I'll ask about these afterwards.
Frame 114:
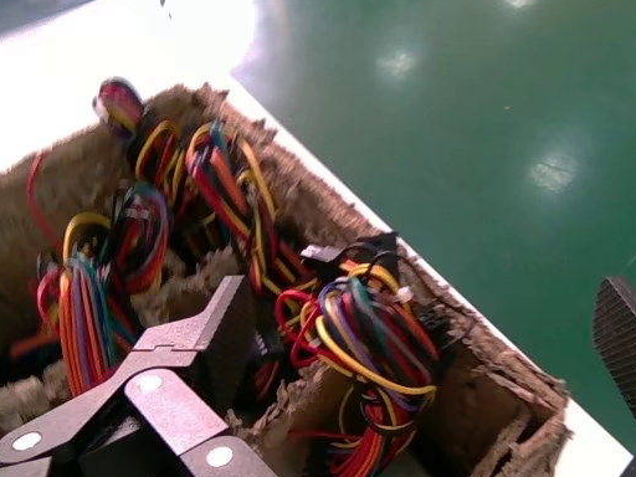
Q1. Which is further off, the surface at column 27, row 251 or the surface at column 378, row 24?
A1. the surface at column 378, row 24

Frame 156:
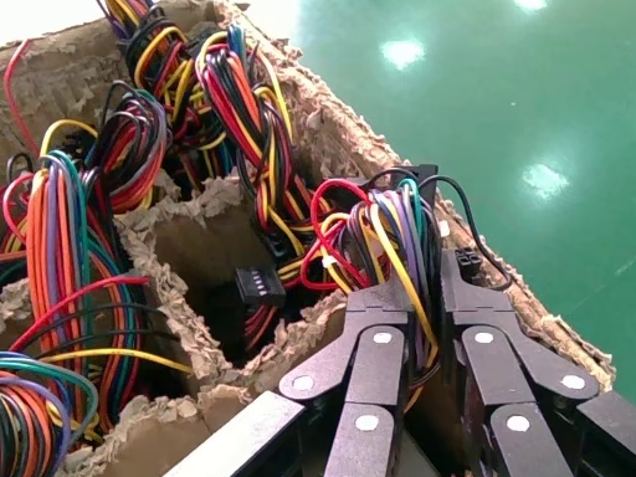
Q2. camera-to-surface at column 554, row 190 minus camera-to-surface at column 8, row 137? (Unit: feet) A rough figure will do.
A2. about 4 ft

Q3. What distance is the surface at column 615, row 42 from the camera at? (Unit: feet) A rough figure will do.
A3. about 6 ft

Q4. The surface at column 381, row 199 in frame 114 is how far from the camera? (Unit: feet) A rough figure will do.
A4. about 5 ft

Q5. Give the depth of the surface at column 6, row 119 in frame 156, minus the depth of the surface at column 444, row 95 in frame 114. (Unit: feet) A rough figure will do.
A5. -5 ft

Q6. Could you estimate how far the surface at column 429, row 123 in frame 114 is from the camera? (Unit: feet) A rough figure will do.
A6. about 6 ft

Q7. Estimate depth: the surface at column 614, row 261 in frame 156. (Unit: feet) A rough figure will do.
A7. about 4 ft

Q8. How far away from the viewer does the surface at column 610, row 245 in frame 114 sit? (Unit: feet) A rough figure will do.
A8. about 4 ft

